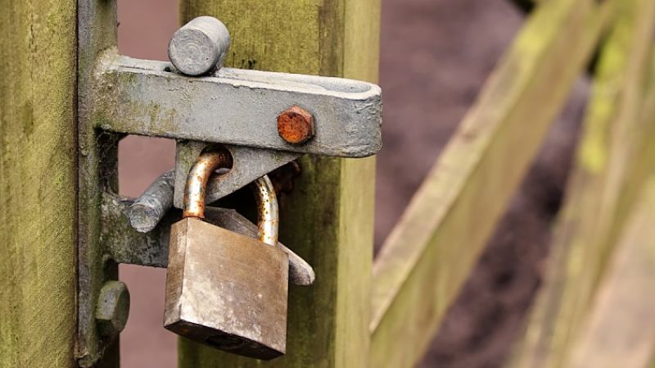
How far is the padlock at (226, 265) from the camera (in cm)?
82.6
